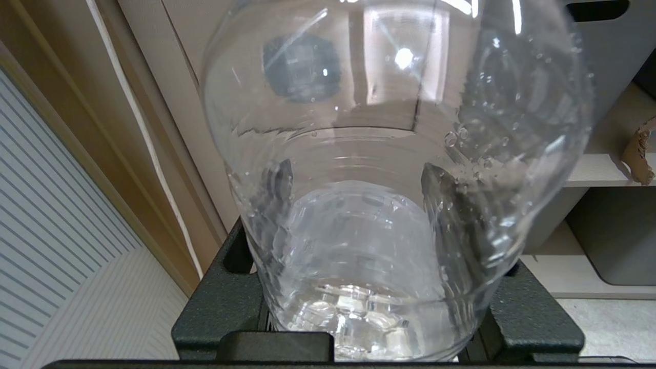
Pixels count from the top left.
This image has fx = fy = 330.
Q1. How much depth separates the point at (14, 233) from the point at (621, 321)? Round it. Write numbers in words.
A1. Forty-seven centimetres

Q2. The point at (27, 40) is less than 70 centimetres from camera, true? (yes/no)
A2. Yes

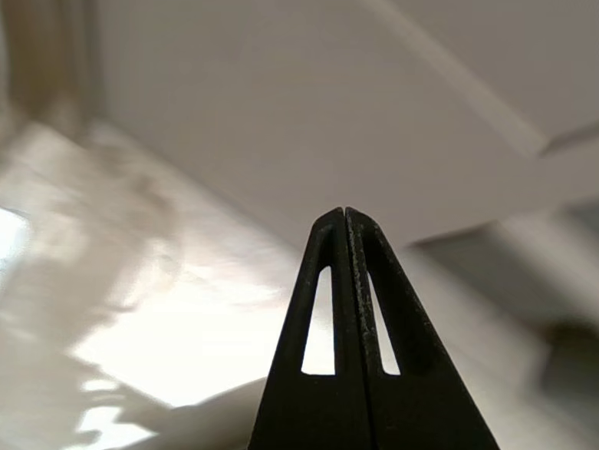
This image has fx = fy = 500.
Q3. How much depth separates the point at (244, 61) from the point at (5, 148)? Round it. Write numbers in words.
A3. Twenty-nine centimetres

Q4. The point at (183, 431) is less than 100 centimetres from camera, true? (yes/no)
A4. Yes

